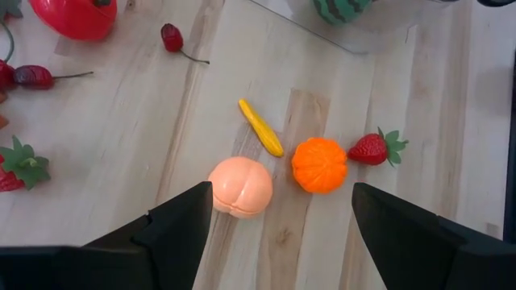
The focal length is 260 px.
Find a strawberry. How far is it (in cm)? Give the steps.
Position in the image: (376, 148)
Endpoints: (355, 144), (402, 150)
Span in pixels = √((402 - 355)² + (150 - 144)²) = 47 px
True span ≈ 4.4 cm
Distance = focal length · true span / span in pixels = 260 · 4.4 / 47 = 24.3 cm
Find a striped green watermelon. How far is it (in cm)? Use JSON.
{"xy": [341, 14], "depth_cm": 25.2}
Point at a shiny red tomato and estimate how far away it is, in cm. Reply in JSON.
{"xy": [81, 20], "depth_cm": 20.4}
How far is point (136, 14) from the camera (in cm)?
24.8
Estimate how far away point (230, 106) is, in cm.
25.5
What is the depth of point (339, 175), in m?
0.231
